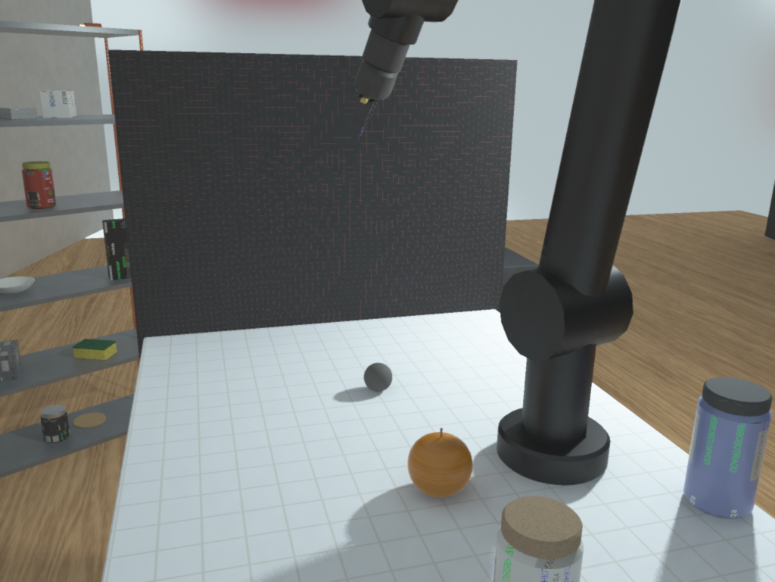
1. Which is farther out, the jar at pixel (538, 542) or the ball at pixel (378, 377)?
ball
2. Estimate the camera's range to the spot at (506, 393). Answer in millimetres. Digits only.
932
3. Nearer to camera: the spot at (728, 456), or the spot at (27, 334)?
spot at (728, 456)
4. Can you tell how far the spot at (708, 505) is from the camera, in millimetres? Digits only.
666
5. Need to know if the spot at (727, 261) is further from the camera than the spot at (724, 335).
yes
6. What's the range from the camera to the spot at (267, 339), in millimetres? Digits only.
1113
